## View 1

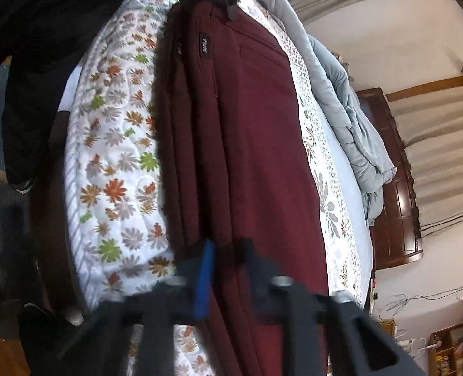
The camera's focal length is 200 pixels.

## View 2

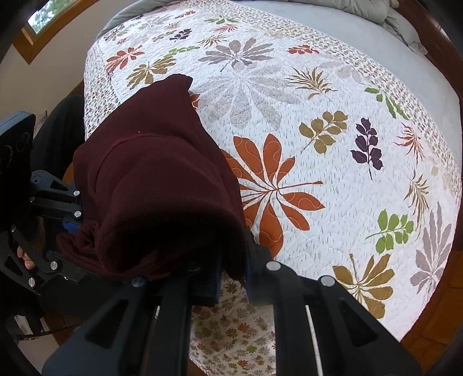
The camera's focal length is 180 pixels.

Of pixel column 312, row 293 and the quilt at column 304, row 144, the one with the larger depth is the quilt at column 304, row 144.
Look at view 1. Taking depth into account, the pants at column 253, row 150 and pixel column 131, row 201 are 8.1 cm apart.
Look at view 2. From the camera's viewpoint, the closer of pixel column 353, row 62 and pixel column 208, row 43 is pixel column 353, row 62.
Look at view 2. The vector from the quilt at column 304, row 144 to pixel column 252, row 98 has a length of 11.1 cm.
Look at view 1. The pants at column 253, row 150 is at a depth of 12.8 cm.
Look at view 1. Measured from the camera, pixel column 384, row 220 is 148.3 cm away.
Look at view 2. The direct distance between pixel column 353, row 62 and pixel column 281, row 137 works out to 34.7 cm.
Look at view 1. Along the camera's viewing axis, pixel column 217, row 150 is 10.6 cm out.
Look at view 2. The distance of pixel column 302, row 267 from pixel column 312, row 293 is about 12.8 cm.
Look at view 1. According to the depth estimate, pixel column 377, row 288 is 152.9 cm from the camera.
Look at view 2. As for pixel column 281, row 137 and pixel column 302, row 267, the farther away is pixel column 281, row 137.
